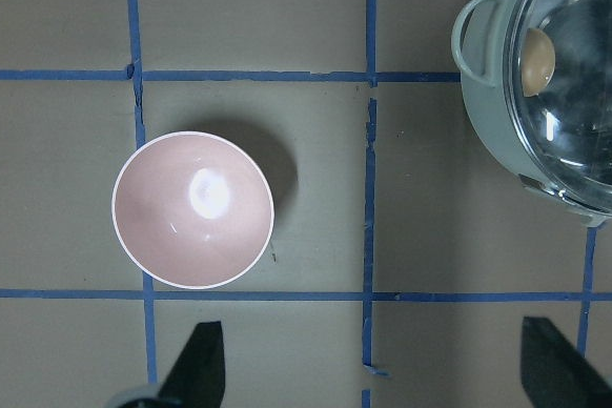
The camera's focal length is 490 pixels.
Query: How far forward is the lid, measured from the fingertips along where the gripper points?
Result: 32.0 cm.
Query: Identify whether the lid is left or right of the gripper in the image.
Result: Right.
Query: For the gripper to line up with the lid, what vertical move in the gripper frame is needed?
Result: Up by 9.4 cm.
